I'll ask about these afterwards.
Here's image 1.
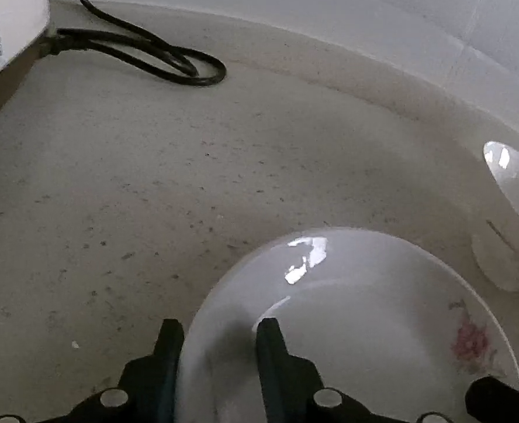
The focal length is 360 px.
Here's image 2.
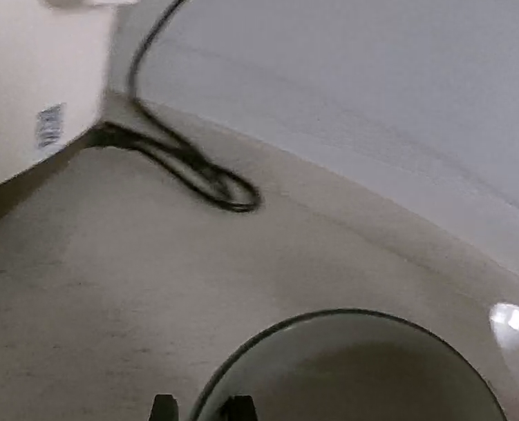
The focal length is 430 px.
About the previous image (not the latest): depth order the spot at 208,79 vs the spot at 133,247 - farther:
The spot at 208,79
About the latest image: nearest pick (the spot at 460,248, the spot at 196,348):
The spot at 196,348
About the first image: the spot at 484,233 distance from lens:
18 cm
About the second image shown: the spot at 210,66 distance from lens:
36 cm
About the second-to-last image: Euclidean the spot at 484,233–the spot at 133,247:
19 cm
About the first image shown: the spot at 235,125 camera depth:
23 cm
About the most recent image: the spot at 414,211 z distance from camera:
37 cm
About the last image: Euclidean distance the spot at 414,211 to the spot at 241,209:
16 cm
